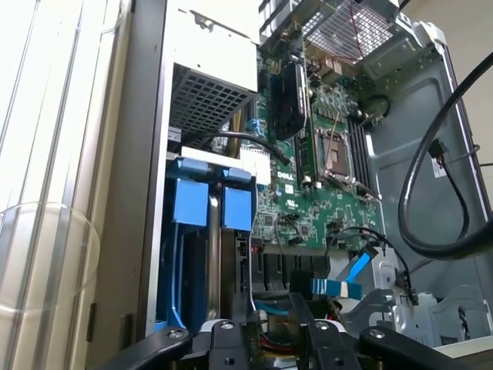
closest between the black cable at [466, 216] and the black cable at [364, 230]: the black cable at [466, 216]
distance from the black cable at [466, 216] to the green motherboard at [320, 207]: 178 mm
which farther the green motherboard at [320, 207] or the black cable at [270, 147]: the green motherboard
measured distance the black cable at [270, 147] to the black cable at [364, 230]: 254 mm
